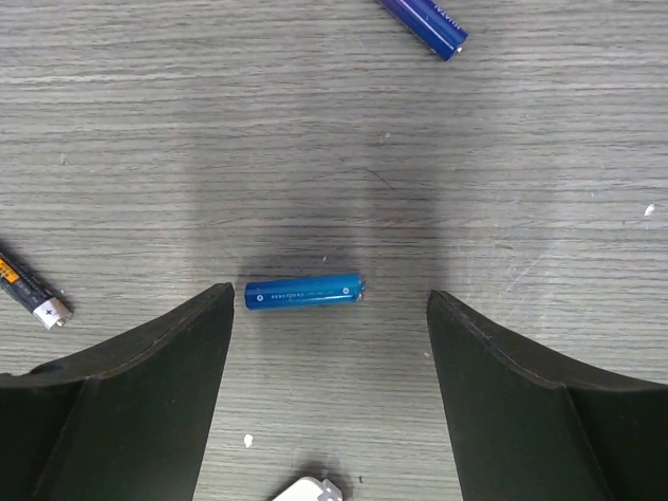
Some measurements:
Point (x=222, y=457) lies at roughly 7 inches from the camera.
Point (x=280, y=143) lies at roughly 6 inches from the camera.
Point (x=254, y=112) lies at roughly 6 inches from the camera.
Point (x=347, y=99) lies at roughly 5 inches from the camera.
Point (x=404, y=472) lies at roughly 7 inches from the camera.
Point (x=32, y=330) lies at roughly 7 inches from the camera.
